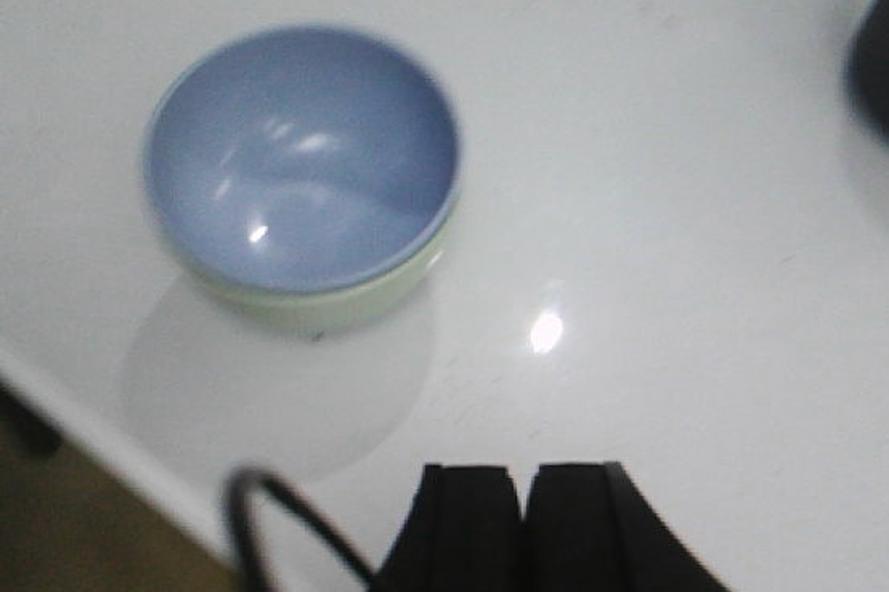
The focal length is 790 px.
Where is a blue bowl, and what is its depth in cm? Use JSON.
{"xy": [300, 159], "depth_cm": 39.6}
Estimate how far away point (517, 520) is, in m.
0.10
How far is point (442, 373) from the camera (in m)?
0.37
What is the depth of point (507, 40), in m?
0.50
